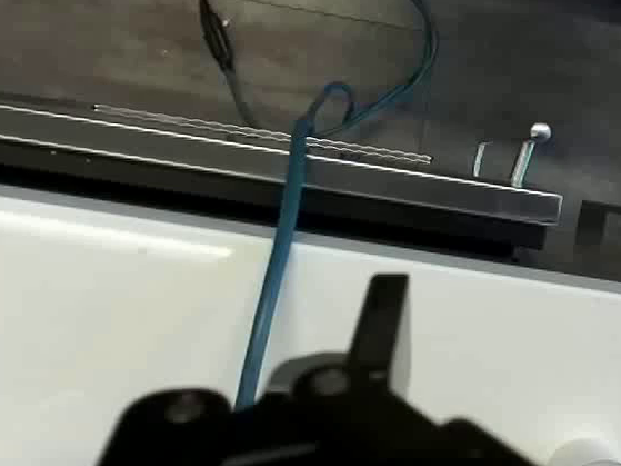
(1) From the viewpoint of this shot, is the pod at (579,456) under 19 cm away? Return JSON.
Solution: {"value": false}
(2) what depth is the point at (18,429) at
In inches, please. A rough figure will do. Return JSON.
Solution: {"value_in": 18}
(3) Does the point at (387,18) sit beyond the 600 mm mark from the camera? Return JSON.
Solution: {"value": true}
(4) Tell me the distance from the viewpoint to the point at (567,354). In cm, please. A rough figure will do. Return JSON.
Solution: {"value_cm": 41}
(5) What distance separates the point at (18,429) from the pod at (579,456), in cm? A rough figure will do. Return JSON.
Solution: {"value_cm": 29}
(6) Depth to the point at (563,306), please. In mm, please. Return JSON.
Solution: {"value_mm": 408}
